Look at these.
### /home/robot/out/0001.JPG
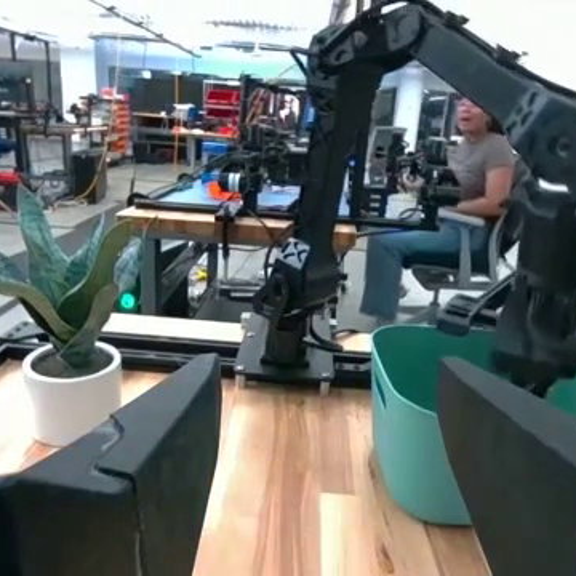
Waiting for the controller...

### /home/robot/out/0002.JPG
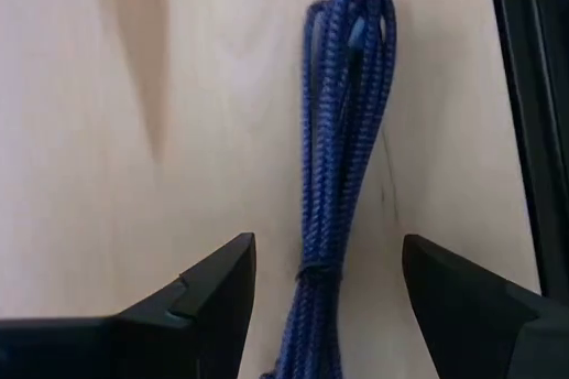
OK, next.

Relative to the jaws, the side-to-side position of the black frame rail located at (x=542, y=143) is 74 millimetres to the right.
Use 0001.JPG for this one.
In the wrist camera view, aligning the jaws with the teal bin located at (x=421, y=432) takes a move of 94 millimetres to the right and 201 millimetres down.
